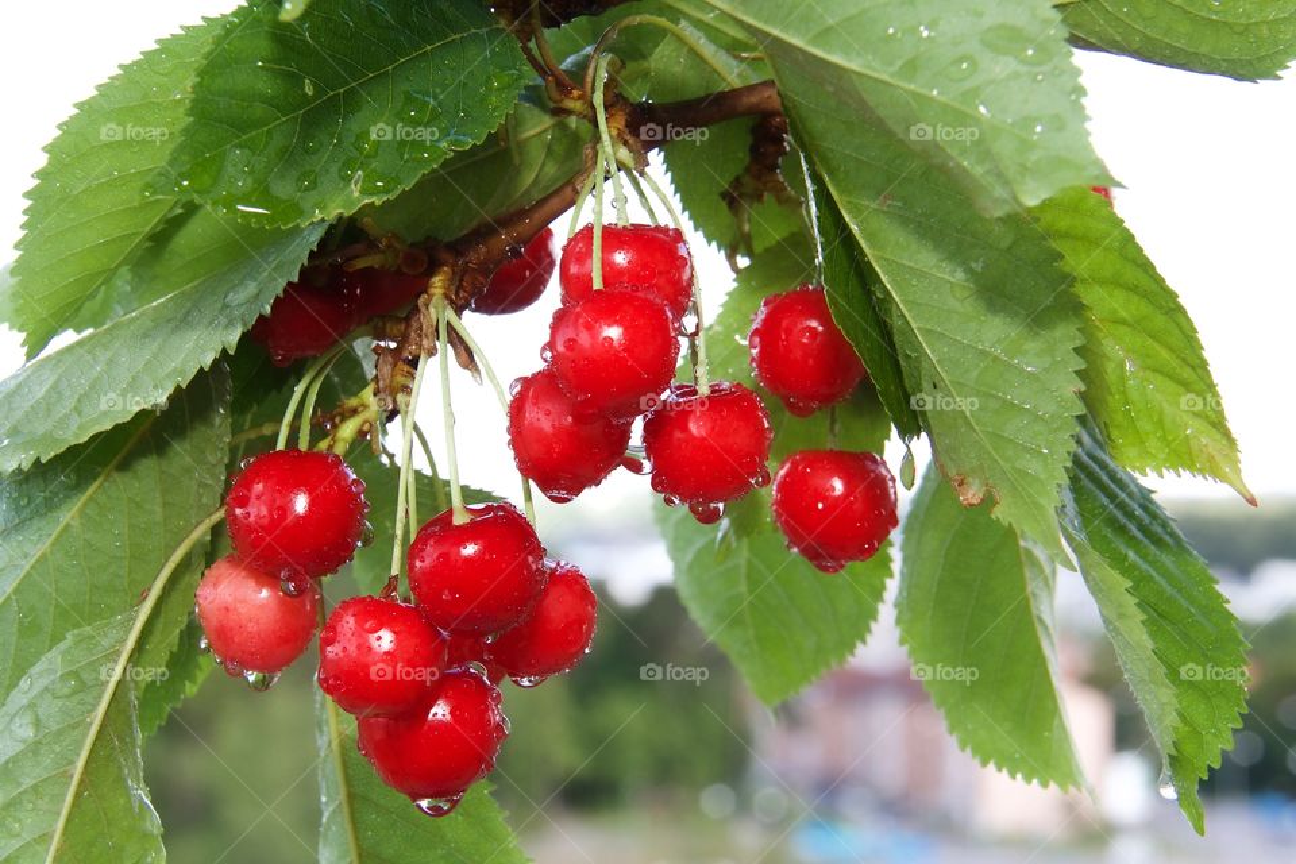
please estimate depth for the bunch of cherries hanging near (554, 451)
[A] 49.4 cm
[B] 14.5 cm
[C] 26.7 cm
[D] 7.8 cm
C
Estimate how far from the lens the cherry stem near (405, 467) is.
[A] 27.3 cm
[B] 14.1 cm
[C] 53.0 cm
A
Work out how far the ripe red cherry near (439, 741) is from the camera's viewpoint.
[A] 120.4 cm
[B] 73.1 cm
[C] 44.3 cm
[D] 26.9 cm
D
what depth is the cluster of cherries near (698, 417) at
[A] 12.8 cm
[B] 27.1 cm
B
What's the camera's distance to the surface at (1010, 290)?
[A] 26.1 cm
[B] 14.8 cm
A
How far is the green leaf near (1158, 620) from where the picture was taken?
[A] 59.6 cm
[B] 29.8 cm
B
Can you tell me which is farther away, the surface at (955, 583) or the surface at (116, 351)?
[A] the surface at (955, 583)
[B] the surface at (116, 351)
A
